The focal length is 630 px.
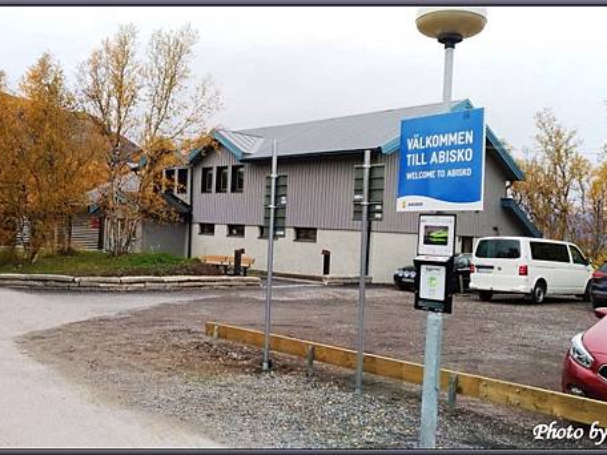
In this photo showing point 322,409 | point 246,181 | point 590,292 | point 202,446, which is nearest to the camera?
point 202,446

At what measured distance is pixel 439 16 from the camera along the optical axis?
530 cm

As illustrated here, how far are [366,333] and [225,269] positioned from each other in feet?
40.7

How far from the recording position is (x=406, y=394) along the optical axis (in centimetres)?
721

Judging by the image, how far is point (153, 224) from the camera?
106 ft

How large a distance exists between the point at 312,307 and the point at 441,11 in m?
11.5

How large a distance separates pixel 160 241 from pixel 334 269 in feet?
35.9

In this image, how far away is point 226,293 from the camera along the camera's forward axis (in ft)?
62.6

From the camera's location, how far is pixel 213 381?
7.58m

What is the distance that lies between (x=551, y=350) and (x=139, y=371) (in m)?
6.83

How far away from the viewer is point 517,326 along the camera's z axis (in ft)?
45.0

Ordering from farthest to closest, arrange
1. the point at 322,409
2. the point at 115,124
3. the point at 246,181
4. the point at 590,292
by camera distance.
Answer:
the point at 246,181, the point at 115,124, the point at 590,292, the point at 322,409

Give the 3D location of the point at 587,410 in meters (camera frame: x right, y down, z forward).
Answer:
(2.54, 1.64, 5.75)

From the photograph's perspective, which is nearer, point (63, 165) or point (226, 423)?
point (226, 423)

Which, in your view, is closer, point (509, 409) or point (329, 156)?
point (509, 409)

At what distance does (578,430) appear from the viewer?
5.92 m

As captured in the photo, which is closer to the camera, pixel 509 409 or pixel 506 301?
pixel 509 409

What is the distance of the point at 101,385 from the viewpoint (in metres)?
7.19

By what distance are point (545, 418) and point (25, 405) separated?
204 inches

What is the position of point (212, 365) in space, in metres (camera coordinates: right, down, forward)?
(-1.24, 1.88, 8.51)

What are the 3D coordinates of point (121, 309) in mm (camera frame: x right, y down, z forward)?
(-4171, 1880, 14227)

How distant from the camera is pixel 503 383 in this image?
6.51m

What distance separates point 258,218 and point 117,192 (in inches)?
285
